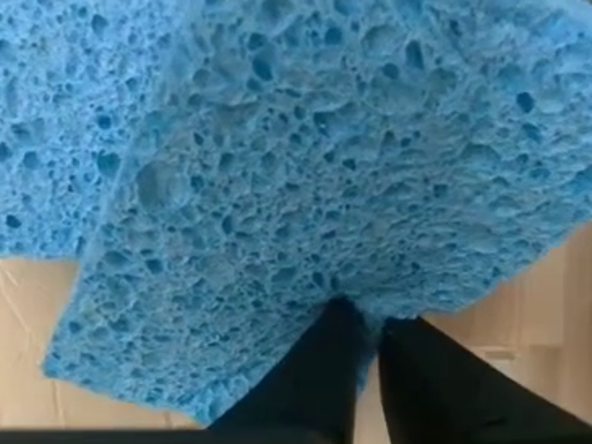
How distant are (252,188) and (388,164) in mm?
23

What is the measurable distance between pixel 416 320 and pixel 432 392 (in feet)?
0.086

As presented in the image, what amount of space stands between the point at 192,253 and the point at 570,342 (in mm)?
90

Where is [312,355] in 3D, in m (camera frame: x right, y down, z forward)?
(0.003, 0.020, 0.078)

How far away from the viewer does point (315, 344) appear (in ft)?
0.271

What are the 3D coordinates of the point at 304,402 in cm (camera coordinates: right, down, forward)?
(0.1, 2.2, 6.4)

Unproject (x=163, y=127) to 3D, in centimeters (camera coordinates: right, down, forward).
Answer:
(-2.1, -1.5, 8.7)

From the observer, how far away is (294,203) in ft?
0.297

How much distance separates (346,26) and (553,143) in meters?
0.037

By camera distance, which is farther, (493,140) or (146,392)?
(146,392)

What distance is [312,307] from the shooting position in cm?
10.2

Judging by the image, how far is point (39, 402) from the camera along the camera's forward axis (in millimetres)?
130

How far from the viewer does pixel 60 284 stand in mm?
123

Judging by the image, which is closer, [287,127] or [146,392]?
[287,127]

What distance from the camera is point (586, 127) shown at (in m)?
0.079

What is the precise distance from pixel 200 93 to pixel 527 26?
49 mm

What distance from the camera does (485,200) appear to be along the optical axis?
3.41 inches

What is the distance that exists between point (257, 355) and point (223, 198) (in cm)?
3.6

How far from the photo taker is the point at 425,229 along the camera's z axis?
91 mm

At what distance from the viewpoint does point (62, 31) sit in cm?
9.6
